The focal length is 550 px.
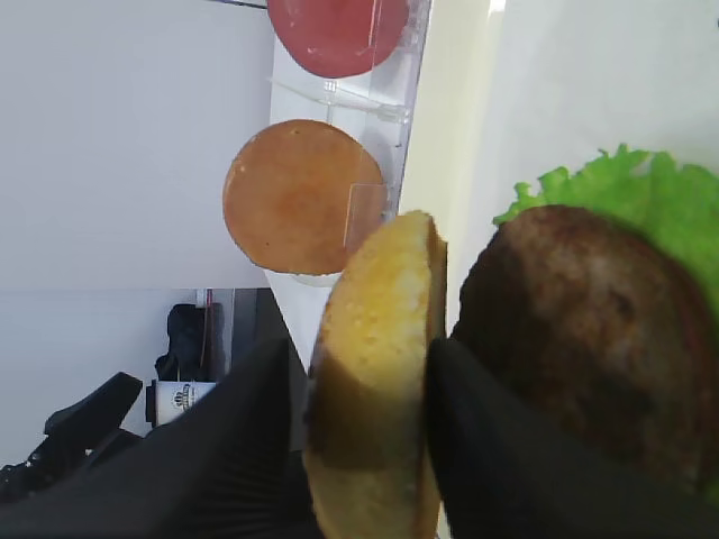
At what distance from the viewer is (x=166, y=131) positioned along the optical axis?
74.3cm

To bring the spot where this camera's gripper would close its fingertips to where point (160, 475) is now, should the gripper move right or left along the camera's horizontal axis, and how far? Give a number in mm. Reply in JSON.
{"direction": "left", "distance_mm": 24}

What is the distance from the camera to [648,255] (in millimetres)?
122

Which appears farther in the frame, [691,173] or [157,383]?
[157,383]

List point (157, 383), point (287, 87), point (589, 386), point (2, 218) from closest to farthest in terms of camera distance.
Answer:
point (589, 386), point (287, 87), point (2, 218), point (157, 383)

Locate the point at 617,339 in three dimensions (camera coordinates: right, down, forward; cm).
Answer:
(5.4, 1.8, 11.6)

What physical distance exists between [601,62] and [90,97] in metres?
0.685

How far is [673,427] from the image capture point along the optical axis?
0.362 ft

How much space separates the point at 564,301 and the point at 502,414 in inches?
2.25

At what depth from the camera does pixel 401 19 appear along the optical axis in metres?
0.307

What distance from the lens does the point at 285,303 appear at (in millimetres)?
645

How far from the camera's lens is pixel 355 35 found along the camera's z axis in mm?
304

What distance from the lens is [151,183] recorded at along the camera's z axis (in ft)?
2.494

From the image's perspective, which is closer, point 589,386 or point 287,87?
point 589,386

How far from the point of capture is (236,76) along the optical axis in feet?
2.447

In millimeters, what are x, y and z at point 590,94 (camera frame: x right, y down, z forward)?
(75, -52, 183)

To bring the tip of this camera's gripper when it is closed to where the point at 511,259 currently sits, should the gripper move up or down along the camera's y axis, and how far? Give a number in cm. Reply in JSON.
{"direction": "up", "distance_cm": 2.3}

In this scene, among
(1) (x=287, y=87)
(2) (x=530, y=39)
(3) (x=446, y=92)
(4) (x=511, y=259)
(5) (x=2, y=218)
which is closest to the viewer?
(4) (x=511, y=259)

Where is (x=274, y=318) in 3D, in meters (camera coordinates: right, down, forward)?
(-0.133, 0.100, 0.831)

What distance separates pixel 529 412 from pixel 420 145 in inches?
7.38

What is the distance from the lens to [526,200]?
179mm

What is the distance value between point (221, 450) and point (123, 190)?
2.475 ft

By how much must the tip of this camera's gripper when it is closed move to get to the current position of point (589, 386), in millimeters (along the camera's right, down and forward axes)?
(52, 5, 2)

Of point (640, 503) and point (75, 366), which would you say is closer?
point (640, 503)

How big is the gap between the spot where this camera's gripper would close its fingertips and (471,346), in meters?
0.062

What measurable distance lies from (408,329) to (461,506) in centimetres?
3.2
